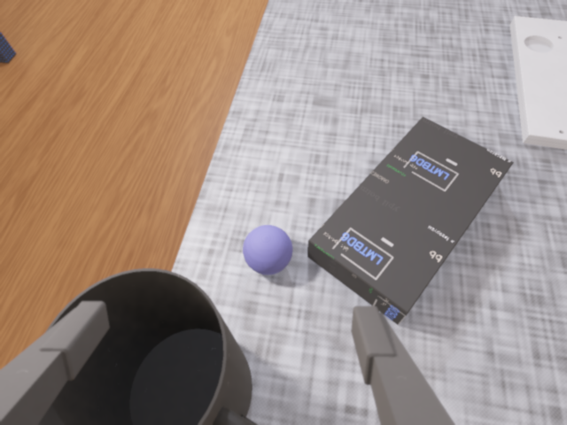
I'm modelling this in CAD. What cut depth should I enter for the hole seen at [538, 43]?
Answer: 0.005 metres.
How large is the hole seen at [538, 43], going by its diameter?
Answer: 0.032 metres.
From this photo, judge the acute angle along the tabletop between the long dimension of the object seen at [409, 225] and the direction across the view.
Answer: 49°.
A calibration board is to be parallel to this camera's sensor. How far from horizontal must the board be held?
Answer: 32°.
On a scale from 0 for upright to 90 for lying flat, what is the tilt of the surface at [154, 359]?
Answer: 90°.
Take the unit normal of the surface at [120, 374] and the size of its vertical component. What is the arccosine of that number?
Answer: 90°.
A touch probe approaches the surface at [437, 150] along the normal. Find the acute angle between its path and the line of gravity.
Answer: 0°.
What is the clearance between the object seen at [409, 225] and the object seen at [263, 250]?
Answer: 0.012 metres.
